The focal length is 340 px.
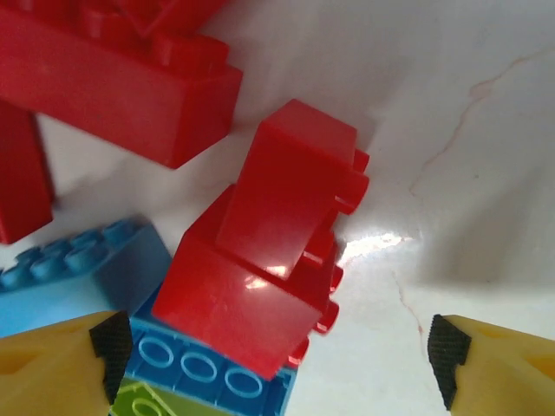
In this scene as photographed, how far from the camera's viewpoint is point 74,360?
70 millimetres

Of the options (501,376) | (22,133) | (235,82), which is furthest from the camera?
(22,133)

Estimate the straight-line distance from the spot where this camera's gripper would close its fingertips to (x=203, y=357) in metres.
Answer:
0.034

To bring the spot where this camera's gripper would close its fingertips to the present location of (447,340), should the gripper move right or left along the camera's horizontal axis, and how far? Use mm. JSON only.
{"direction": "right", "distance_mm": 42}

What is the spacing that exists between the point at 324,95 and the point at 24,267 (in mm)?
110

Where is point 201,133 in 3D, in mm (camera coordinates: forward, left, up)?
(78, 17, 17)

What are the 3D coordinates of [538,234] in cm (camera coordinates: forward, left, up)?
(9.0, -7.0, -0.7)

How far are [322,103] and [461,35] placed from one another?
0.034 m

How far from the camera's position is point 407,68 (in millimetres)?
80

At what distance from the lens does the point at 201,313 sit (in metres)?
0.088

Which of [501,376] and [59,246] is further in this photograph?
[59,246]

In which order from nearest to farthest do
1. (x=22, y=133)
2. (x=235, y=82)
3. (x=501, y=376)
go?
(x=501, y=376) < (x=235, y=82) < (x=22, y=133)

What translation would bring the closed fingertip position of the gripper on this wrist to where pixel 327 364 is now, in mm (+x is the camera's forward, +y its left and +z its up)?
(35, -18, -26)

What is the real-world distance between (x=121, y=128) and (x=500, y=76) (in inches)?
3.32

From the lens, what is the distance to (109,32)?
0.211 ft

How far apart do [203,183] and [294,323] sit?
0.170 feet

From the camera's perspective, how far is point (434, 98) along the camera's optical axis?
0.268 feet

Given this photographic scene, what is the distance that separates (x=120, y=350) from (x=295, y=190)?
0.064 m

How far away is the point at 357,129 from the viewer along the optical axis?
3.51 inches

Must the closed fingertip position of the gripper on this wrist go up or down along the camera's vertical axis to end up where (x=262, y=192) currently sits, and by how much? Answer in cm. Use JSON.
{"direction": "up", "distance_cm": 3.7}

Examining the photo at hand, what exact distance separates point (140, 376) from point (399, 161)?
114 millimetres

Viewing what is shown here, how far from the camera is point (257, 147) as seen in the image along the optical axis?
2.59 inches

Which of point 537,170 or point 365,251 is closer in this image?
point 537,170

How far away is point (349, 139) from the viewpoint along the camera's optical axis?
0.257ft

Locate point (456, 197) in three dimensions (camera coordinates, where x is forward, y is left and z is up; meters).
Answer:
(0.091, -0.048, 0.003)

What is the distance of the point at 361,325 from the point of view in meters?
0.117
